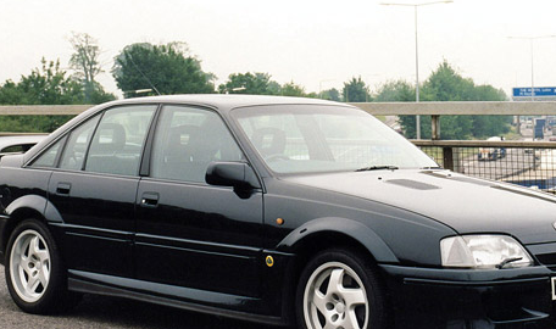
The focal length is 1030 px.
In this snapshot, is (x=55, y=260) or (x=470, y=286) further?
(x=55, y=260)

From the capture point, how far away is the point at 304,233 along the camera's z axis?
17.9 ft

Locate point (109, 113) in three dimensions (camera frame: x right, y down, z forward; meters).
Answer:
(-1.15, -0.35, 7.06)

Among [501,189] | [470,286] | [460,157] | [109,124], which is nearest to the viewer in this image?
[470,286]

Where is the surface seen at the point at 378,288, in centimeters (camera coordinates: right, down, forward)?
(50, 62, 510)

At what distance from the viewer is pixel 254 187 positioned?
228 inches

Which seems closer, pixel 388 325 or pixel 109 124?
pixel 388 325

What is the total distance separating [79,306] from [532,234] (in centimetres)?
364

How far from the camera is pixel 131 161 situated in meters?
6.62

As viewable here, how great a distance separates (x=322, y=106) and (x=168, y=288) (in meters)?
1.56

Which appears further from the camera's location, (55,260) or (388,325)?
(55,260)

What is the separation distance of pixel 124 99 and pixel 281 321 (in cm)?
230

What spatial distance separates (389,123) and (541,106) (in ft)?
3.82

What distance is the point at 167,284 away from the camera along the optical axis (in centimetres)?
621

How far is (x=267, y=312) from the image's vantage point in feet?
18.6

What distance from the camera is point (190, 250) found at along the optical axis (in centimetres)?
603

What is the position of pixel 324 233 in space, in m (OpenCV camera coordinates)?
(0.25, 0.36, 5.37)

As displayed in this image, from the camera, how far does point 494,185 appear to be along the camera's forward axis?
6.02 metres

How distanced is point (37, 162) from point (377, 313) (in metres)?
3.23

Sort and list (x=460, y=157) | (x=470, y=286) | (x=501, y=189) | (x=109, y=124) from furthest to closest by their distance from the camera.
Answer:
(x=460, y=157)
(x=109, y=124)
(x=501, y=189)
(x=470, y=286)

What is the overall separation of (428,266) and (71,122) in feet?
10.8

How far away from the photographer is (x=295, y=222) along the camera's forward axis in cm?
553

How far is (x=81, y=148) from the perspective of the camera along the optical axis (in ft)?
23.2
